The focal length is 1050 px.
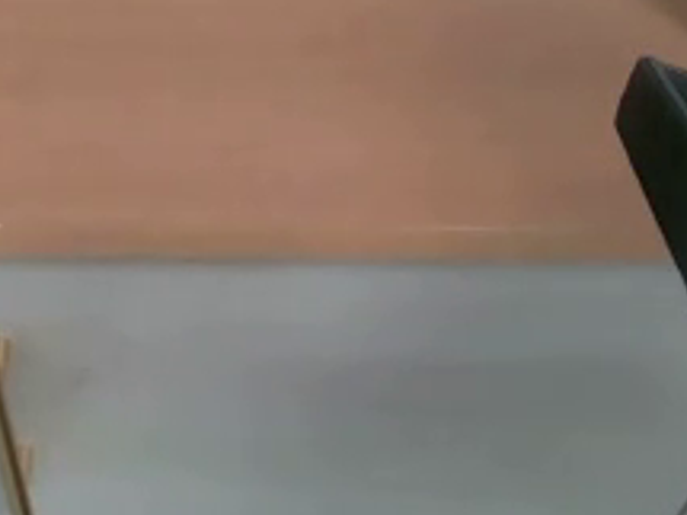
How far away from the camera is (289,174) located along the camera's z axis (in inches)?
16.81

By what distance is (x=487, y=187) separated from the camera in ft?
1.425

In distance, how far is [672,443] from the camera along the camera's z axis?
22.57 inches

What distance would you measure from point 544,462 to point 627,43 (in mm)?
222

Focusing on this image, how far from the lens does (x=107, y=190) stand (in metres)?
0.409

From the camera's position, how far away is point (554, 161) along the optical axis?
17.64 inches

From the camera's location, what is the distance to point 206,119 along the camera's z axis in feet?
1.452

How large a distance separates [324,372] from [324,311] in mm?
53

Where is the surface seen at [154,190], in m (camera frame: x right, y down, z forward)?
(-0.077, -0.027, 0.412)

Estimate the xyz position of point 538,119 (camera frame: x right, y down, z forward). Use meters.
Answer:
(0.082, -0.061, 0.465)

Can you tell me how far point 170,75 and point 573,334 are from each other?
0.680ft

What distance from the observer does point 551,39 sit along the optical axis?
0.503 metres

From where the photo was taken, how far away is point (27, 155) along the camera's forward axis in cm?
41.5

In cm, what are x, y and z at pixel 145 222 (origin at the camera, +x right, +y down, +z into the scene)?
(-7.9, -1.4, 40.0)

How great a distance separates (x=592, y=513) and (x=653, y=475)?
0.053m

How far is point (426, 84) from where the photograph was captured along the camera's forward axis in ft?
1.547

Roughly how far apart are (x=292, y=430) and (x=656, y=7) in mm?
274

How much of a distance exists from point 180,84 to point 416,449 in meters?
0.226
